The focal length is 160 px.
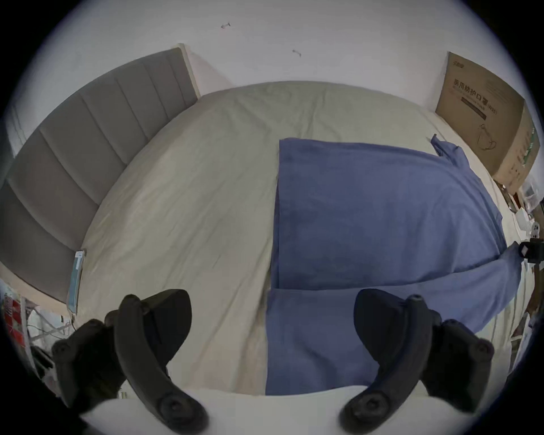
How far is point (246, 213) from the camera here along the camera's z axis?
0.686 feet

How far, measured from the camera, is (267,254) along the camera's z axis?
0.177 metres

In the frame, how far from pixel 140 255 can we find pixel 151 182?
6.96 inches

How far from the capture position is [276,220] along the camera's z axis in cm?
19.8

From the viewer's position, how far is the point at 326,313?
13.4 centimetres

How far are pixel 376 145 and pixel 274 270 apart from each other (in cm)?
30.2

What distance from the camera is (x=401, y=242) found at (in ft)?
0.516

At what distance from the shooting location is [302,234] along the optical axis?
0.597ft

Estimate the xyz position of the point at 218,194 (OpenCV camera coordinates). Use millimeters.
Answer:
(-81, -37, 234)

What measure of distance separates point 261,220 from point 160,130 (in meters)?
0.632

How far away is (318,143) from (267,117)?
186 mm

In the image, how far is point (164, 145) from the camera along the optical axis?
14.85 inches

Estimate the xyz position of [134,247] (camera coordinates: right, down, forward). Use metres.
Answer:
(-0.229, 0.049, 0.200)

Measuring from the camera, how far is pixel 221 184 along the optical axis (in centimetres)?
24.5

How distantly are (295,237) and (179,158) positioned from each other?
0.315 meters

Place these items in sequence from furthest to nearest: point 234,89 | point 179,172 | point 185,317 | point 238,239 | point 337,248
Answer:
point 234,89 > point 179,172 > point 238,239 > point 337,248 > point 185,317

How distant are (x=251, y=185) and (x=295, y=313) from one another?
7.09 inches

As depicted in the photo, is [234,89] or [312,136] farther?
[234,89]

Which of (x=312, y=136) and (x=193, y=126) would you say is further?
(x=193, y=126)

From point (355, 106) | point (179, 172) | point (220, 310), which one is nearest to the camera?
point (220, 310)

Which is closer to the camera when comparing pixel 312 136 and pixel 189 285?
pixel 189 285

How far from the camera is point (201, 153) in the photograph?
0.308 metres

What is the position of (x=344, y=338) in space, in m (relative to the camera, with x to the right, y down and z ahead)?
(0.069, 0.115, 0.117)
